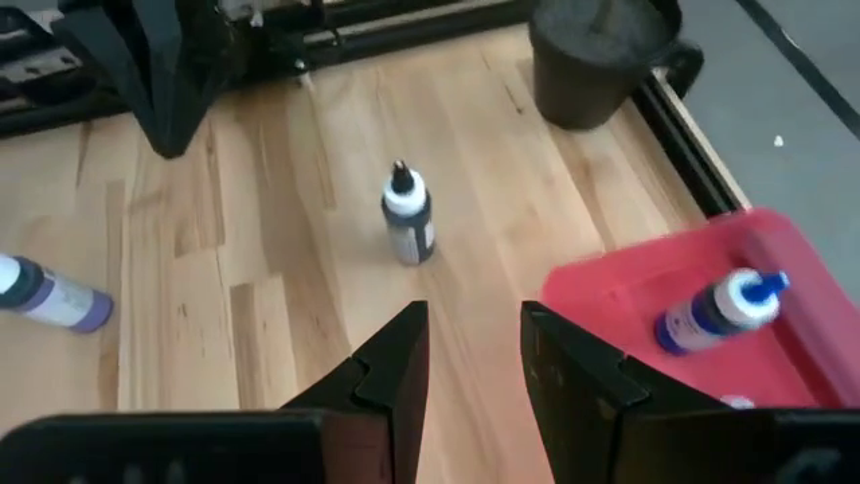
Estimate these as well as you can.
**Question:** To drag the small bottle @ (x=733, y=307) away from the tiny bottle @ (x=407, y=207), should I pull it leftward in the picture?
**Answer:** no

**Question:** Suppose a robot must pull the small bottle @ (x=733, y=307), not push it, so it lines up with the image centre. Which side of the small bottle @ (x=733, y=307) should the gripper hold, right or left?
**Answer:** left

